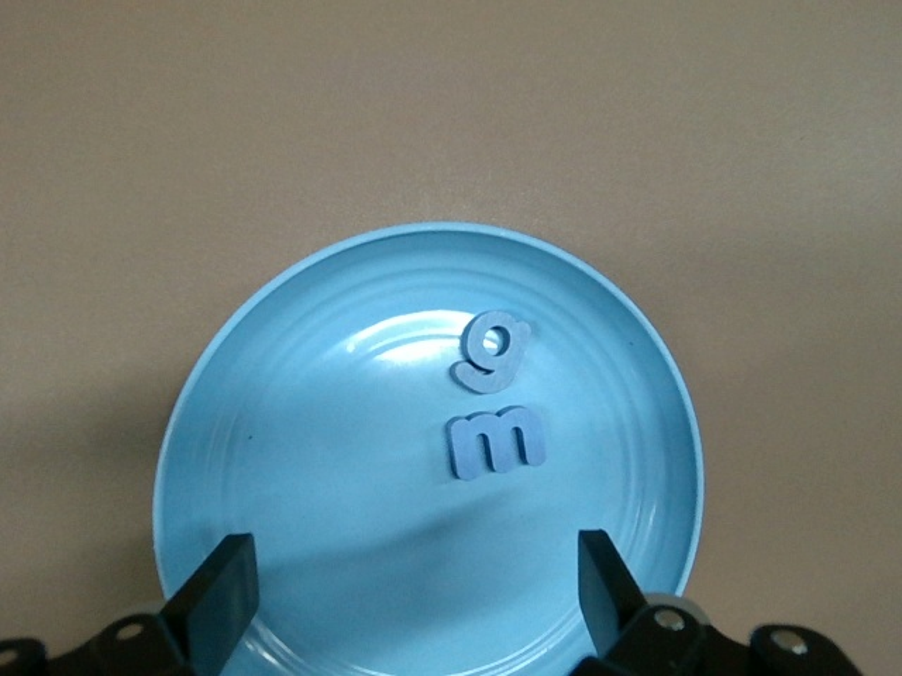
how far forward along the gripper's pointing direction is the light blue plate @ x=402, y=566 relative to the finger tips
4.0 cm
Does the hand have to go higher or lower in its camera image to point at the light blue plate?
down
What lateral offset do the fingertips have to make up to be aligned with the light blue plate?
left: 0.8 cm
